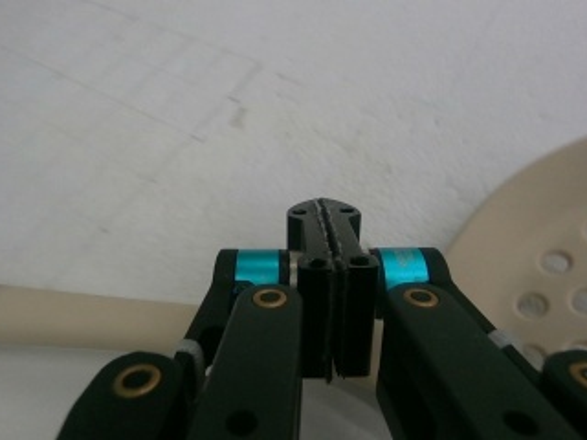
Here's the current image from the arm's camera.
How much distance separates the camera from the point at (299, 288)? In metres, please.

0.076

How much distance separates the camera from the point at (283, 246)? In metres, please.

0.125

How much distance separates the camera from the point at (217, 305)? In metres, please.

0.076

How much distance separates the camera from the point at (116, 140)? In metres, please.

0.151

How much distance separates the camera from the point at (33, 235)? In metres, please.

0.130

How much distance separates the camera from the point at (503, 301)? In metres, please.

0.095

